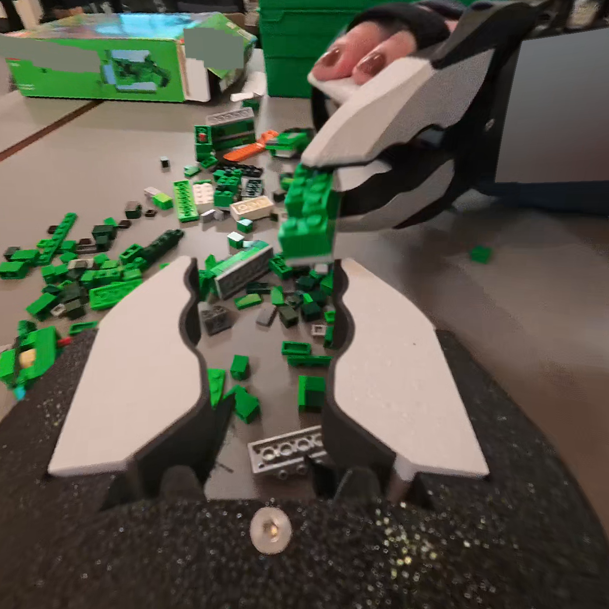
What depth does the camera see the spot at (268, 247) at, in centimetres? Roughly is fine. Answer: 24 cm
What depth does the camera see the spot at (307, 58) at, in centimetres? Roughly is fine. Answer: 45 cm
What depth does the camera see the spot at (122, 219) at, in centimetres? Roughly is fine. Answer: 28 cm
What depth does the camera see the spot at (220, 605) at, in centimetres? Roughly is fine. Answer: 4 cm
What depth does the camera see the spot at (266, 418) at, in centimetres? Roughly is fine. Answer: 18 cm
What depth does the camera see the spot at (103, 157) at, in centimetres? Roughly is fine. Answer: 35 cm
